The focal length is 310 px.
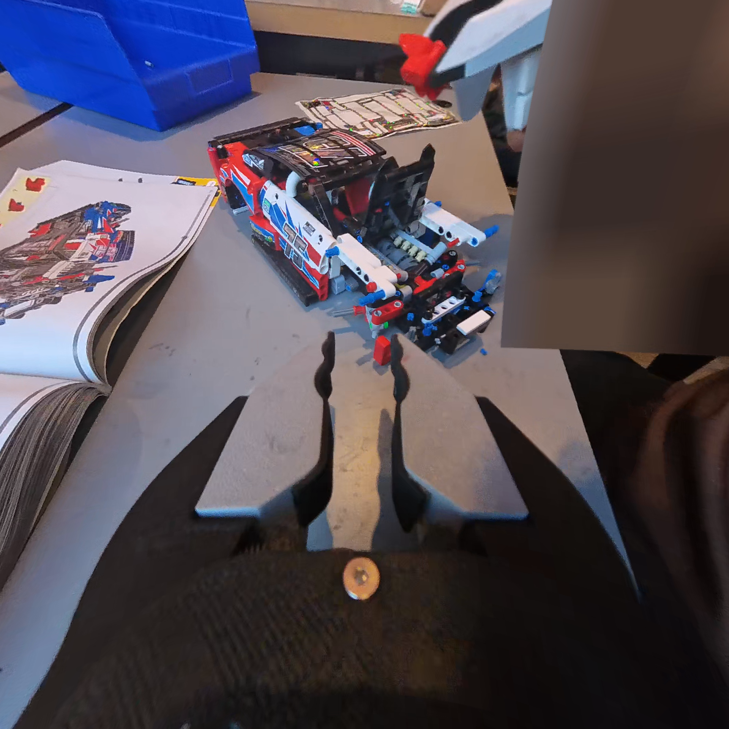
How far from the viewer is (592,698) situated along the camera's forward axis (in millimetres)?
39

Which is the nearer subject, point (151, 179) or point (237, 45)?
point (151, 179)

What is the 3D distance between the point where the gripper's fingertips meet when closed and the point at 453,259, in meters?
0.125

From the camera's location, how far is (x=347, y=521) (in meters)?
0.155

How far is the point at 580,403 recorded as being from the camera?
0.966 ft

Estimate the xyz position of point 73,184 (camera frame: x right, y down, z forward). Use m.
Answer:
(-0.293, -0.182, 0.308)

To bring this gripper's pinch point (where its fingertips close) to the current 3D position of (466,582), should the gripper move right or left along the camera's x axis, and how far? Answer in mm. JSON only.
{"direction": "right", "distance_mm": 17}

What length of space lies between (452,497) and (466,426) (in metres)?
0.023

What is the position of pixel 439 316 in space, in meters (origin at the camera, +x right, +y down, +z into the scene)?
(0.052, -0.033, 0.211)

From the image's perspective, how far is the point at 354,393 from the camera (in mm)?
196

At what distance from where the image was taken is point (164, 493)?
0.067 metres

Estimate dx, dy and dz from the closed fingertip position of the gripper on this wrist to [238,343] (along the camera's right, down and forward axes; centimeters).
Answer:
(-8.7, 0.1, 6.1)

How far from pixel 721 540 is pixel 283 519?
0.250 m

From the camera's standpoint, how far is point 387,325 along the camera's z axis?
0.677ft

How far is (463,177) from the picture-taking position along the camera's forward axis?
361 mm

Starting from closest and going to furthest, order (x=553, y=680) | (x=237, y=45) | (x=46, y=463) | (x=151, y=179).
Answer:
(x=553, y=680)
(x=46, y=463)
(x=151, y=179)
(x=237, y=45)

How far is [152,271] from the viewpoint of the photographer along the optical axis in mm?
221

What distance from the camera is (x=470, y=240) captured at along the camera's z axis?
0.701ft

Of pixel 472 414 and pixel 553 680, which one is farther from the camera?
pixel 472 414

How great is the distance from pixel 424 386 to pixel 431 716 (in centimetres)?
7.1

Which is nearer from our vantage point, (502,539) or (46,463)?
(502,539)

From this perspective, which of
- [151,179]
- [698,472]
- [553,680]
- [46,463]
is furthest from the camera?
[151,179]

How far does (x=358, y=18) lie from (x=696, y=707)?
2.656 feet

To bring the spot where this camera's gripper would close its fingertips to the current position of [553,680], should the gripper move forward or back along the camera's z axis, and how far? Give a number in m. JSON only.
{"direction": "back", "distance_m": 0.112}

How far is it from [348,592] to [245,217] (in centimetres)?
32.5

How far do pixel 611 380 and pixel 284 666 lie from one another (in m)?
0.372

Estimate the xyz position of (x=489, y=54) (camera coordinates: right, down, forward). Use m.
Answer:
(0.058, -0.144, 0.142)
